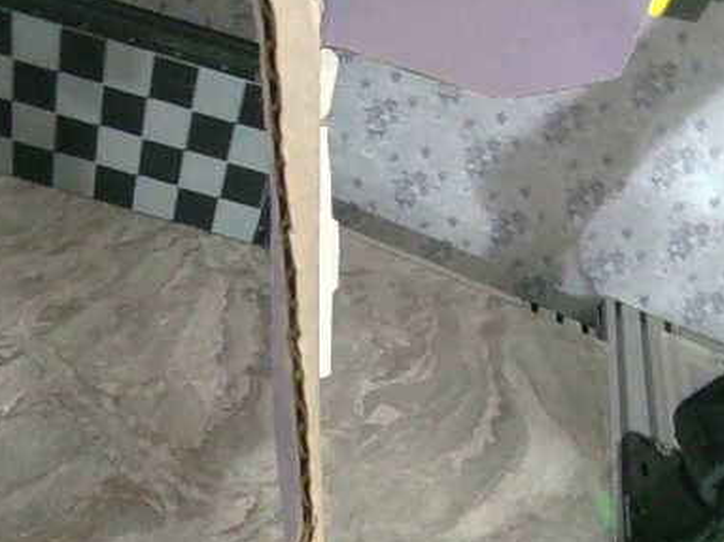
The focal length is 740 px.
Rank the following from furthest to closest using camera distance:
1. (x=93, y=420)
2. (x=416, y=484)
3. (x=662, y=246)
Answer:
(x=662, y=246) > (x=416, y=484) > (x=93, y=420)

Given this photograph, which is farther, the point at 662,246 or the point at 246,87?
the point at 662,246

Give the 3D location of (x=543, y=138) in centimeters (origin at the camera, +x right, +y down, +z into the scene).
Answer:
(18.4, -13.3, 79.1)

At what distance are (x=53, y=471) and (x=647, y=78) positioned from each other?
0.626 m

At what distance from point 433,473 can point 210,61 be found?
1.260 feet

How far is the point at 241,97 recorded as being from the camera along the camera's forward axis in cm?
64.5

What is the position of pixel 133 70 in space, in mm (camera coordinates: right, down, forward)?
(-195, -170, 634)

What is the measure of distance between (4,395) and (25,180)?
27.3 cm

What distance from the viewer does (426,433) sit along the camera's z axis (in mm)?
611

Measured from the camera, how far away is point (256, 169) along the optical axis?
0.686 meters

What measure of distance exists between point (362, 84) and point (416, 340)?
0.285m

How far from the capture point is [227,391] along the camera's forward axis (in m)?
0.577

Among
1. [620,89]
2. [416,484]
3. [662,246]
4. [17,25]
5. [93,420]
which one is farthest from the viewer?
[662,246]

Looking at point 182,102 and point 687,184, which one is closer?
point 182,102

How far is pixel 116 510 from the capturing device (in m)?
0.465

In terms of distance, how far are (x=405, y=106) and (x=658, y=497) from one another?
453mm

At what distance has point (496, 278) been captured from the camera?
2.911ft

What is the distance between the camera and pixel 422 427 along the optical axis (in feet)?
2.012

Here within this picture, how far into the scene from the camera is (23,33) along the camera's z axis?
61.7 centimetres

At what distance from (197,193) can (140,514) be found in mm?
332

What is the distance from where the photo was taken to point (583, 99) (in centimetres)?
76.1

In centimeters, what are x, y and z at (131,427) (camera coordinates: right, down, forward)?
(-16.7, 11.4, 51.9)

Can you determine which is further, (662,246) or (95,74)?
(662,246)
